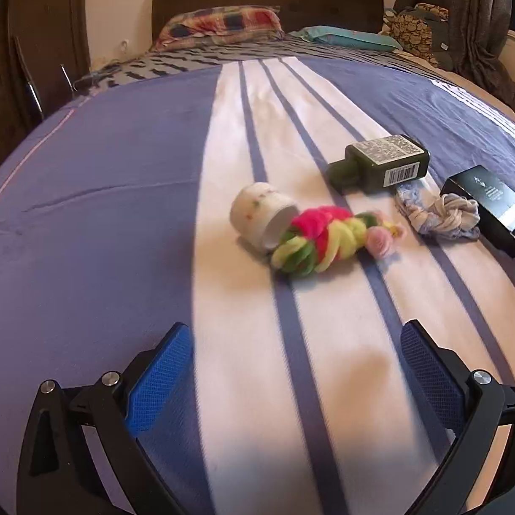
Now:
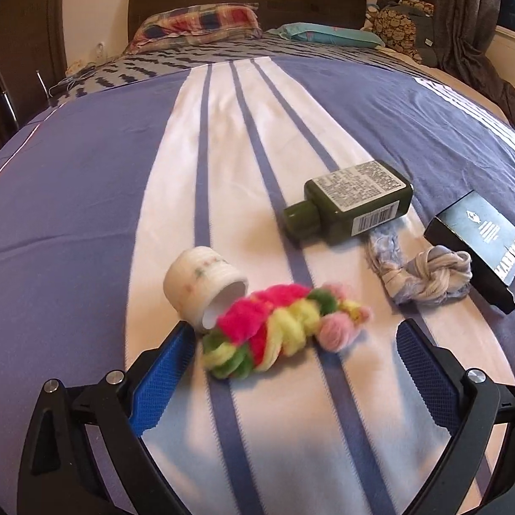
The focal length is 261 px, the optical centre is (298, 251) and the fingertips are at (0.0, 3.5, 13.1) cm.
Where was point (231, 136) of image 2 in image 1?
[274, 117]
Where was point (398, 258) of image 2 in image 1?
[421, 204]
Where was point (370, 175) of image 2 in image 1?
[395, 143]
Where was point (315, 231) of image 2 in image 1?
[355, 181]
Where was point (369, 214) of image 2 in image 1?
[397, 169]
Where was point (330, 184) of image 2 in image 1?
[366, 148]
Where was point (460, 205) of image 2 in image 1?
[469, 173]
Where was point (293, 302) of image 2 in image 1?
[345, 218]
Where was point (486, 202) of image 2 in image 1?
[491, 174]
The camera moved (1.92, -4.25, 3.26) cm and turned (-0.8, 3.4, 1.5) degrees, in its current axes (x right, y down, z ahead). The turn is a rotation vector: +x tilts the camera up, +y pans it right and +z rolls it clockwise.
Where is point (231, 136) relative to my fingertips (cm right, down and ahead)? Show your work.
Match in image 1: (274, 117)
Lens distortion: too large to triangulate
Estimated depth ≈ 23.8 cm
Right of the camera ≈ -6.7 cm
Down from the camera ≈ -11.6 cm
From the fingertips = (right, down, depth) - fingertips = (-6.7, -11.6, 23.8) - (0.0, 3.5, 13.1) = (-6.7, -15.1, 10.7) cm
Would closing now pinch that exact spot? no
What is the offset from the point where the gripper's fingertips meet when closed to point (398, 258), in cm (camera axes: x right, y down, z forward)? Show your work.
Match in image 1: (421, 204)
Lens distortion: too large to triangulate
Estimated depth ≈ 14.6 cm
Right of the camera ≈ 5.9 cm
Down from the camera ≈ 0.4 cm
From the fingertips = (right, down, depth) - fingertips = (5.9, 0.4, 14.6) - (0.0, 3.5, 13.1) = (5.9, -3.1, 1.5) cm
Would closing now pinch that exact spot? no
